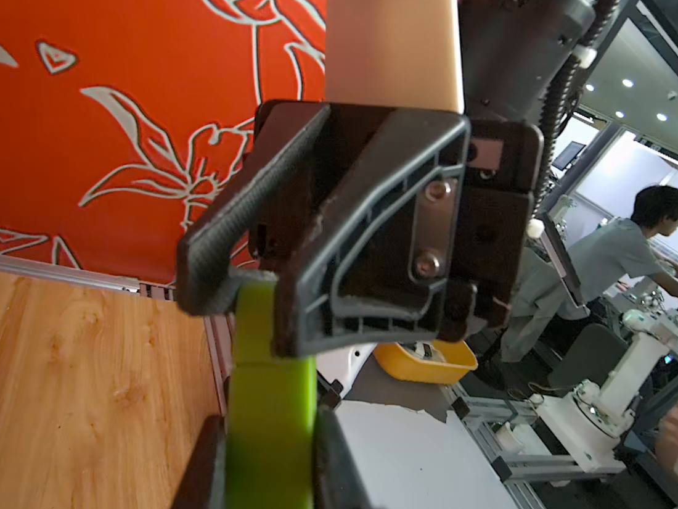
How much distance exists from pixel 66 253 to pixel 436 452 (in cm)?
66.1

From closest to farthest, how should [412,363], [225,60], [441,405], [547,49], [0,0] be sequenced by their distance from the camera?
[547,49] < [0,0] < [225,60] < [412,363] < [441,405]

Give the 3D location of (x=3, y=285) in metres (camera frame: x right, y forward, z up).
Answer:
(-0.417, 0.463, -0.038)

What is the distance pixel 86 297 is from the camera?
1.739 ft

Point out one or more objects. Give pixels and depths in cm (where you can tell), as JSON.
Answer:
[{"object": "green usb drive", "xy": [270, 481], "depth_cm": 7.6}, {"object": "cover", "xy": [254, 328]}]

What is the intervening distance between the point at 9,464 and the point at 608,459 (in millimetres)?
1058

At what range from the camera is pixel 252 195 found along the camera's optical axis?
11.2cm

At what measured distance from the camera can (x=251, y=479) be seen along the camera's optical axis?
77mm

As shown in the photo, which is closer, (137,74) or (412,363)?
(137,74)

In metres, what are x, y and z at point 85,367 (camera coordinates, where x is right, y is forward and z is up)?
(-0.299, 0.463, -0.124)

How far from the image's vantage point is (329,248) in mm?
94

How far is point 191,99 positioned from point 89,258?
0.296 metres

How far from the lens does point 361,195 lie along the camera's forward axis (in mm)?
108

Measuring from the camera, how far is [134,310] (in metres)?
0.568

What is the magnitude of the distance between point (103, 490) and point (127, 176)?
1.205 ft

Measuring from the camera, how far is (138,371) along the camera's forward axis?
1.655 feet

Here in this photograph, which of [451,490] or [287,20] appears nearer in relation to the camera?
[287,20]

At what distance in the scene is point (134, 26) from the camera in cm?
44.9
